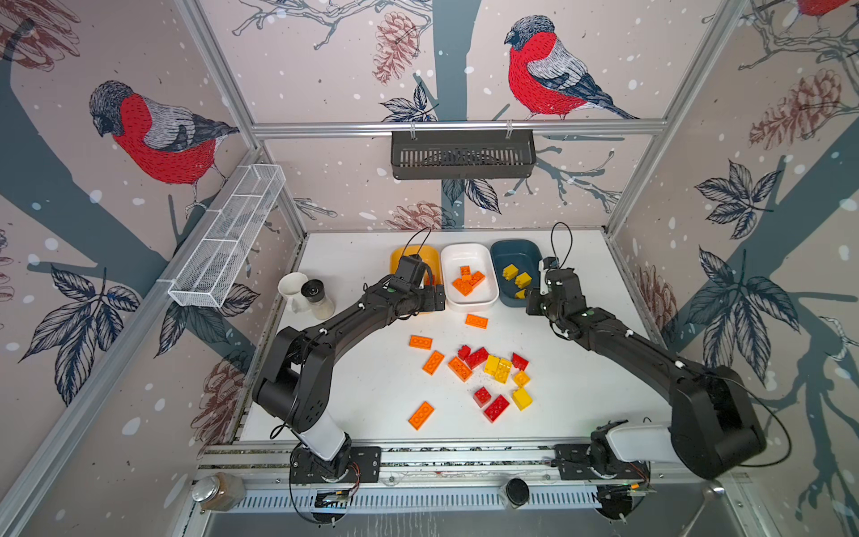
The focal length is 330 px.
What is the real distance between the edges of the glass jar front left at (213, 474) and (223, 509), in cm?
7.8
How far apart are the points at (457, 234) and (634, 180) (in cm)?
63.7
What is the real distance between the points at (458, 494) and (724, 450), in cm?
51.4
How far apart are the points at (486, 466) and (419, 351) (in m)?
0.33
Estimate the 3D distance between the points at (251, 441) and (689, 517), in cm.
99.3
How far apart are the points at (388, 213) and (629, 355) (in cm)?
91.6
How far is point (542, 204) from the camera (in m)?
1.20
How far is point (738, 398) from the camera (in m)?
0.44
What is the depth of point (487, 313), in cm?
100.8
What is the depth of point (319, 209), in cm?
120.4
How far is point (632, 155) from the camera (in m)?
1.04
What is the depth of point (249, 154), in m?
0.95
